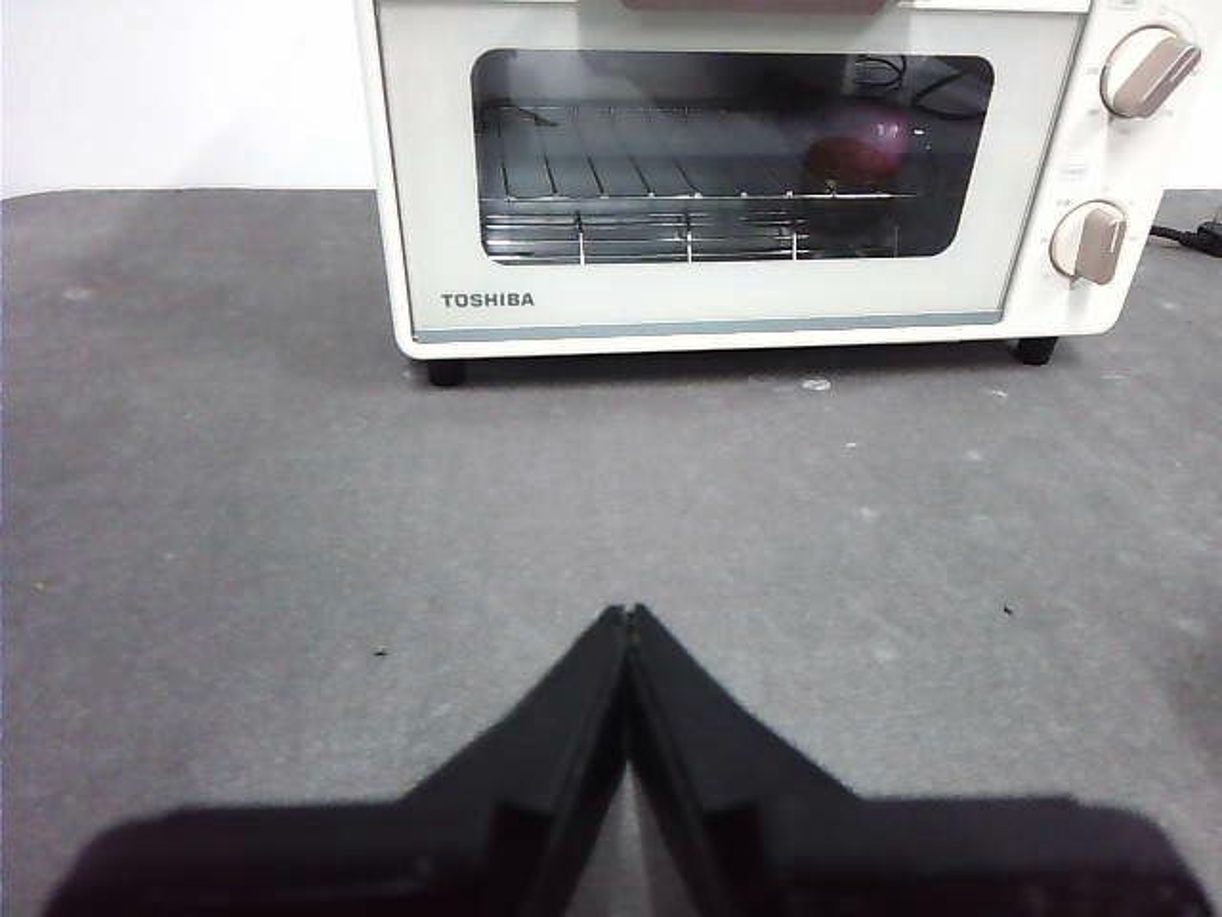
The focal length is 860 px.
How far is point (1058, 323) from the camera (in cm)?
44.1
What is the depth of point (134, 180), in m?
0.693
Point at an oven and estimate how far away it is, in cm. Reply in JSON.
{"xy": [961, 153], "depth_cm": 38.7}
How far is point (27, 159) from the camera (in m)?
0.673
